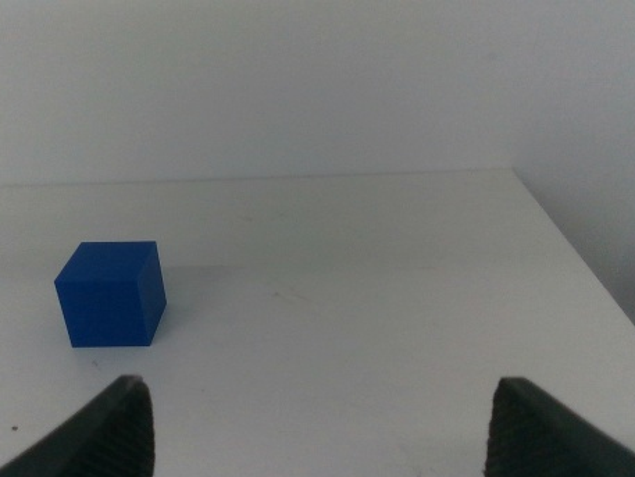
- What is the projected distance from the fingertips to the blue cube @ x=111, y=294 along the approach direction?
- Looks like 256 millimetres.
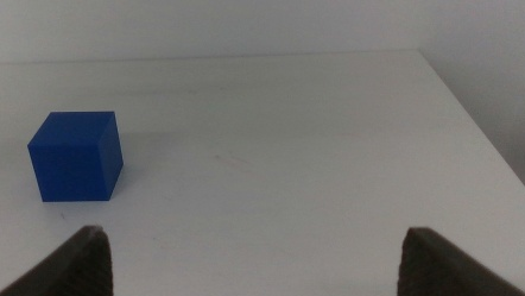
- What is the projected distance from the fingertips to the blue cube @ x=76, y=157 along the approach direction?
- Looks like 256 millimetres.
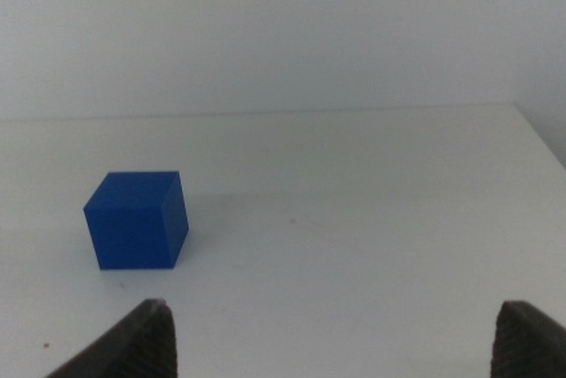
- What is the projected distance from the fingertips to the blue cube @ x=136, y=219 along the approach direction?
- Looks like 257 millimetres.
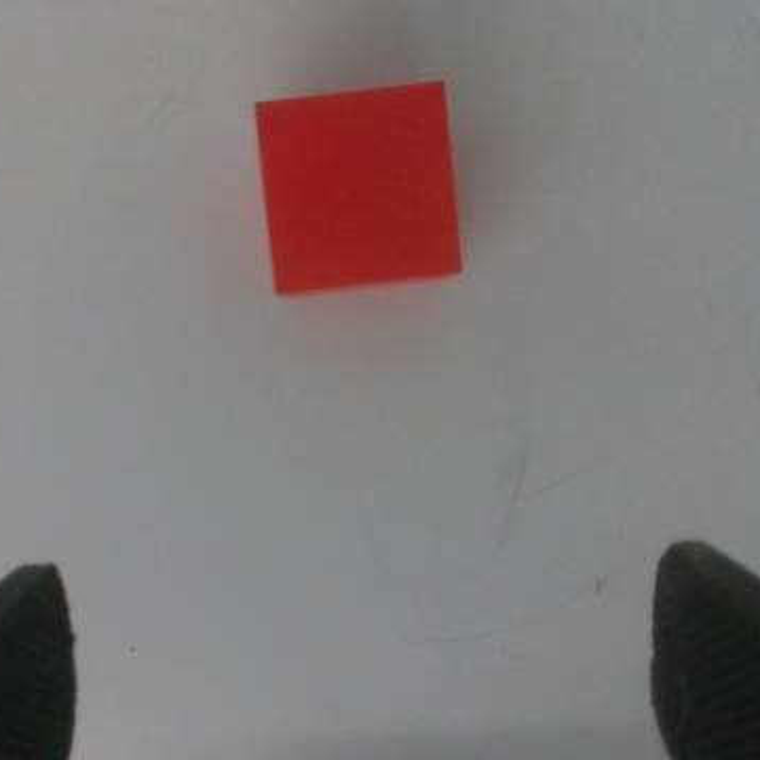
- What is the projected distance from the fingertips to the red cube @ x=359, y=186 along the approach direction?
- Looks like 143 millimetres.
